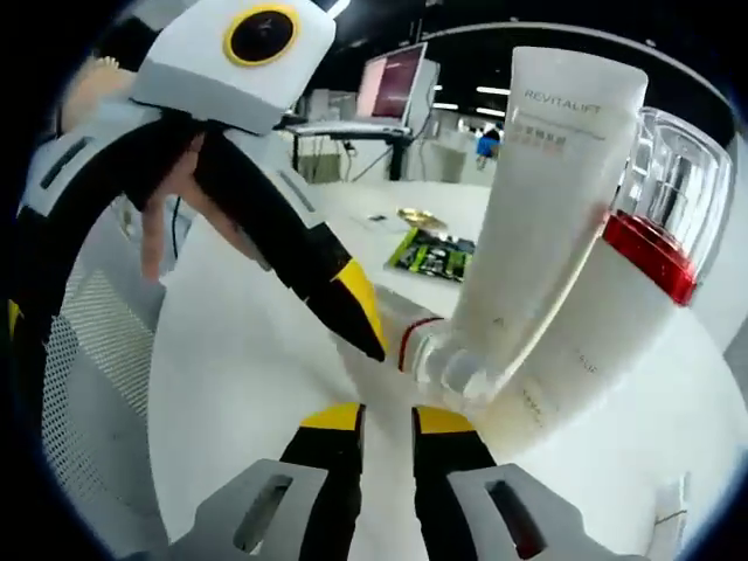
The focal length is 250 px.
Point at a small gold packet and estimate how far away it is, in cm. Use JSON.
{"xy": [415, 219], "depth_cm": 35.6}
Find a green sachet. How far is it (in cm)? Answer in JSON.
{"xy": [438, 251], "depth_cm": 28.0}
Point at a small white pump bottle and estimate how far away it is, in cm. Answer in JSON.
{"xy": [427, 348], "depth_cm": 10.7}
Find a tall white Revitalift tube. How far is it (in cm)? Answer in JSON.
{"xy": [549, 199], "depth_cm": 6.9}
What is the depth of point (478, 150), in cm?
245.0
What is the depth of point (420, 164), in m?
3.325
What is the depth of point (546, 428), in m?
0.074
